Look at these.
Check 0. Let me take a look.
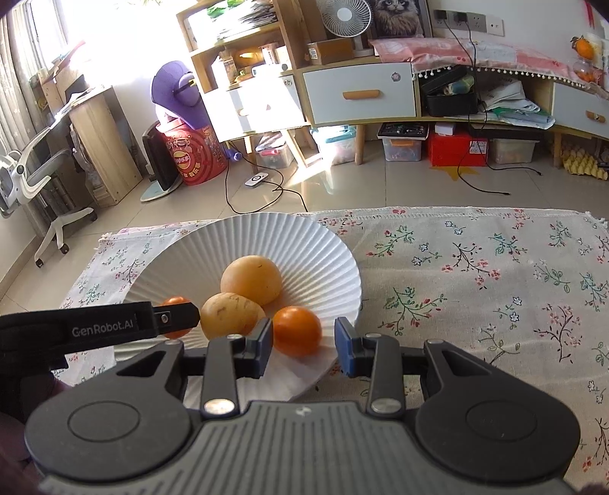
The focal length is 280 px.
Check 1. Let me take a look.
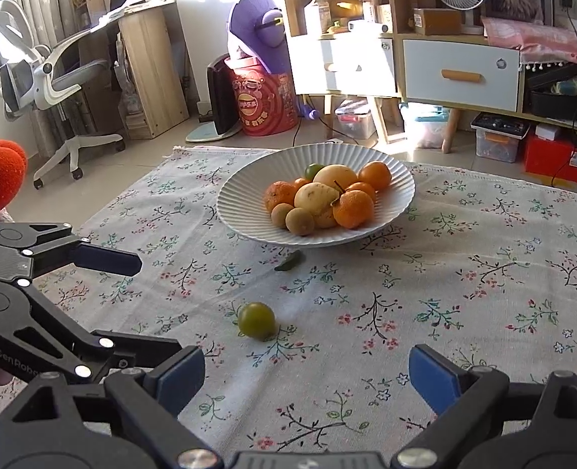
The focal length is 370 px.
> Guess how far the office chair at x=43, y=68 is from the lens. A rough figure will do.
The camera is separated from the office chair at x=43, y=68 by 1.30 m.
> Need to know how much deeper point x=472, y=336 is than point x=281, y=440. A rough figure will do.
Measured from the camera, point x=472, y=336 sits behind point x=281, y=440 by 0.04 m.
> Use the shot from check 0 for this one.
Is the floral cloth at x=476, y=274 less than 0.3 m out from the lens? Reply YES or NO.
YES
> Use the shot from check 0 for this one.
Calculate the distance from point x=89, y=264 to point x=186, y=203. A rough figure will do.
Point x=89, y=264 and point x=186, y=203 sit about 0.84 m from each other.
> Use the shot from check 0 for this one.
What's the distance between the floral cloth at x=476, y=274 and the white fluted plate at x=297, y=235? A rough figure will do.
Measured point to point, the floral cloth at x=476, y=274 and the white fluted plate at x=297, y=235 are 0.17 m apart.
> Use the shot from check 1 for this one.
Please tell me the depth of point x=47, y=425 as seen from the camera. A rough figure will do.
In camera coordinates, point x=47, y=425 has a depth of 0.05 m.
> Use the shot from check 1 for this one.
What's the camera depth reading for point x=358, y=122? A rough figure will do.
Point x=358, y=122 appears at a camera distance of 1.32 m.
